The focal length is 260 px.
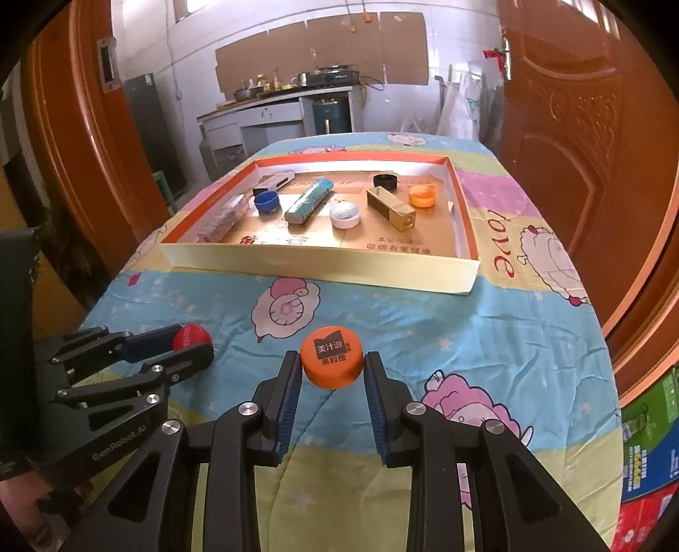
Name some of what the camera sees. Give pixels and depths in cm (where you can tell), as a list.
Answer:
- tray [323,266]: 19.5 cm
- orange bottle cap [332,362]: 11.5 cm
- green carton [649,450]

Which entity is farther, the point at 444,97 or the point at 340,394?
the point at 444,97

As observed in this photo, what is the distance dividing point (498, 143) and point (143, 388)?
1733 mm

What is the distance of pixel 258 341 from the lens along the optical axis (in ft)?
0.57

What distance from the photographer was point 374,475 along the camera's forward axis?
0.11 metres

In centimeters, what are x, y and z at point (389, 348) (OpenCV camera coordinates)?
(3.4, 3.6, 15.7)

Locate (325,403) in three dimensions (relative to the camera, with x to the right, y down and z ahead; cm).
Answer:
(-0.5, 6.3, 13.8)

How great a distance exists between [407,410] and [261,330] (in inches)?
5.01

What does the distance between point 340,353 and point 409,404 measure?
45 mm

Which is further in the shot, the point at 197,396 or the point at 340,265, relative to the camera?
the point at 340,265

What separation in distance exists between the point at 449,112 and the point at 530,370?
4.956 ft

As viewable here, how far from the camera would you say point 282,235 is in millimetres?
257

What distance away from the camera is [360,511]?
9.3 cm

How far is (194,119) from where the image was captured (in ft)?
6.48

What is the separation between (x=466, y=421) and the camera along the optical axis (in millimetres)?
117

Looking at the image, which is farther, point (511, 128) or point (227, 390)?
point (511, 128)

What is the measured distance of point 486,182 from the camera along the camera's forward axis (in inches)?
12.45

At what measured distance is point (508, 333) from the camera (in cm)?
15.0
